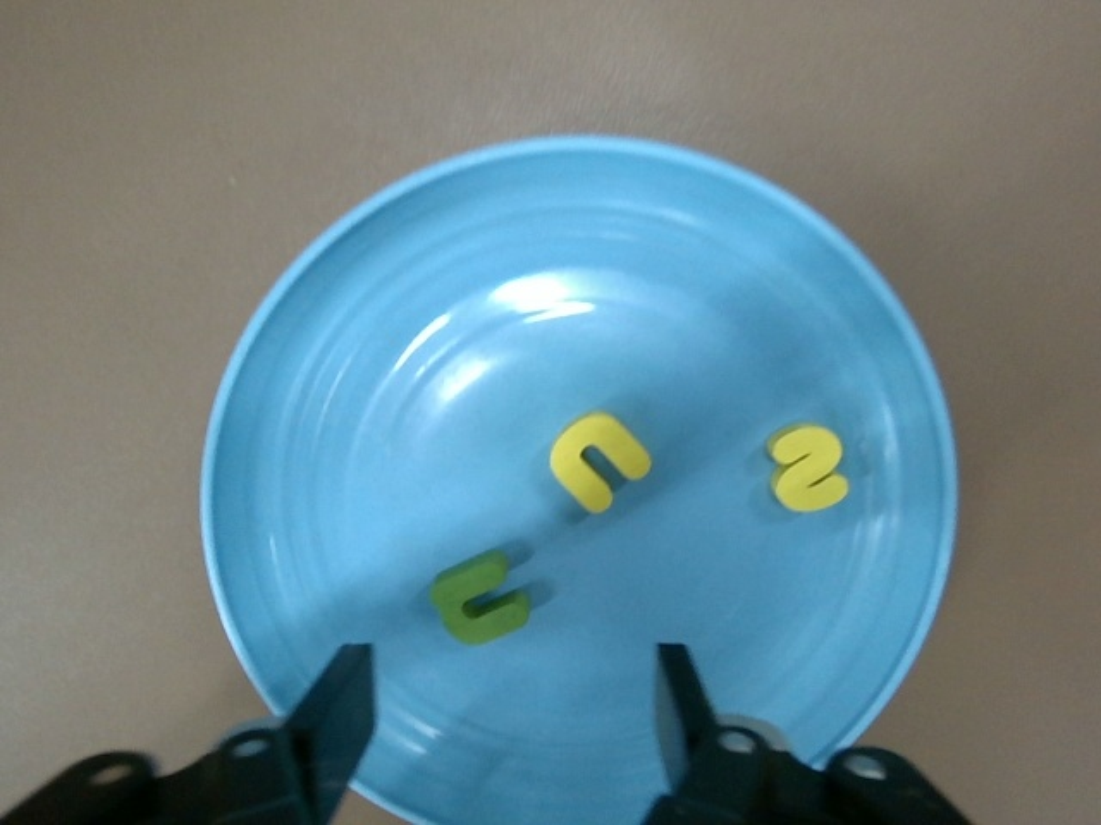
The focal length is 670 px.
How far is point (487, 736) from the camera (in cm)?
19.9
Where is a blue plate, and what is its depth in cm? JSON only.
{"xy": [344, 344], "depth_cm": 17.8}
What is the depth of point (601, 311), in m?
0.180
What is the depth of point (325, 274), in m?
0.167
